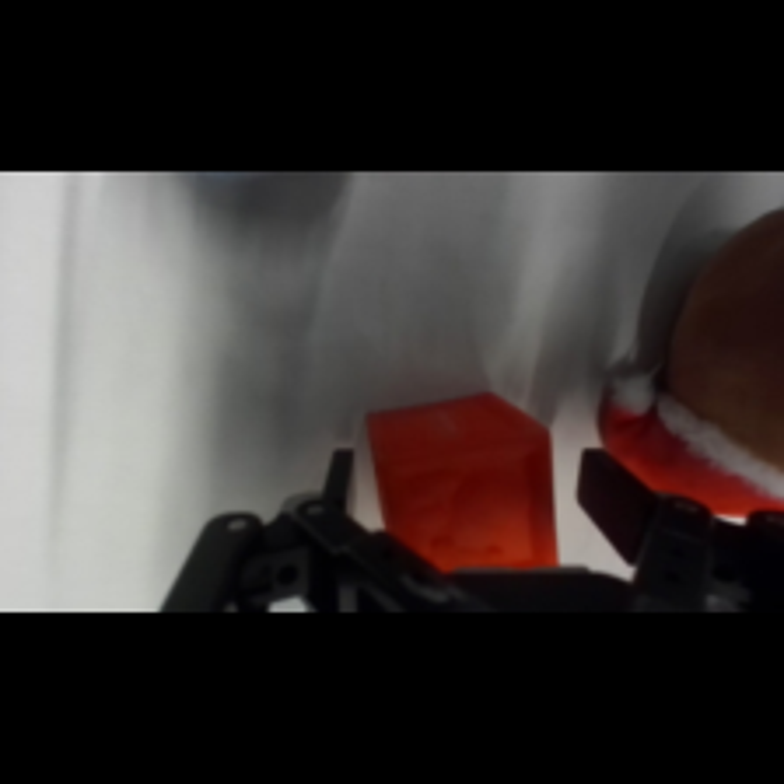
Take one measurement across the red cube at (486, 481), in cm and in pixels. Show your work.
Physical span ≈ 5.5 cm
Edge pixels: (378, 487), (549, 479)
Span in pixels = √((549 − 378)² + (487 − 479)²) = 171 px
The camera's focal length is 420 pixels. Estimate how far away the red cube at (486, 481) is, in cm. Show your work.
Distance from the camera = focal length × physical span / span in pixels = 420 × 5.5 / 171 = 13.5 cm
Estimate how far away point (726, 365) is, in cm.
14.0
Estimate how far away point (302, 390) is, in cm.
16.7
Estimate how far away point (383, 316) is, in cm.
16.4
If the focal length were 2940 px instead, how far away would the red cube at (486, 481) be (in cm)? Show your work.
Distance from the camera = focal length × physical span / span in pixels = 2940 × 5.5 / 171 = 94.6 cm
